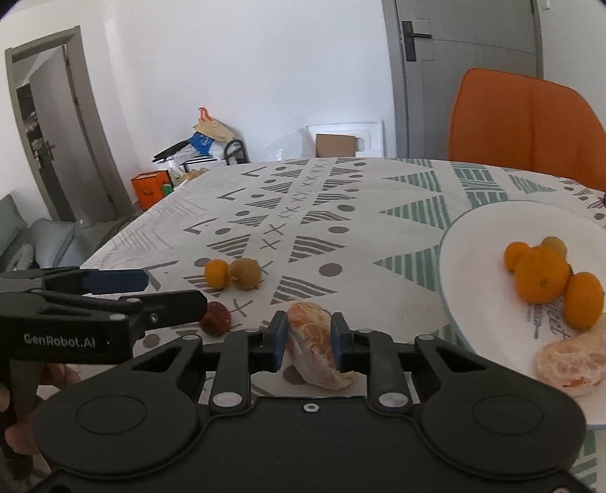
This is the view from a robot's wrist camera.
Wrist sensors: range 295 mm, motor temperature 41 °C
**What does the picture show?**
A black gripper reaches toward a peeled citrus piece on a patterned tablecloth, with small fruits nearby and more fruit on a white plate to the right.

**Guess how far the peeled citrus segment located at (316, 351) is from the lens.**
0.116m

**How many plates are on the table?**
One plate

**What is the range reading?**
295 mm

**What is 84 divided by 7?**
12

